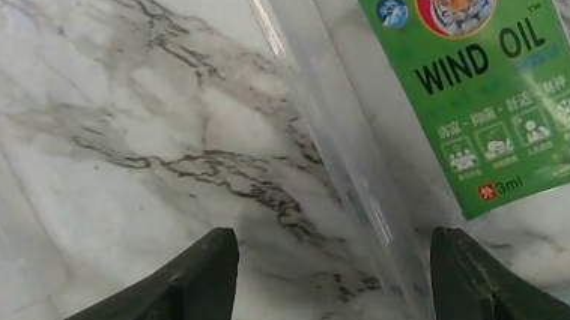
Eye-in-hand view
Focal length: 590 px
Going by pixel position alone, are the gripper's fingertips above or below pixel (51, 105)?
below

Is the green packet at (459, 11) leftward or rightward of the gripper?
right

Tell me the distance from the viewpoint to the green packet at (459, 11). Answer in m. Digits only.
0.118

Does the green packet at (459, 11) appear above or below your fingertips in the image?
above

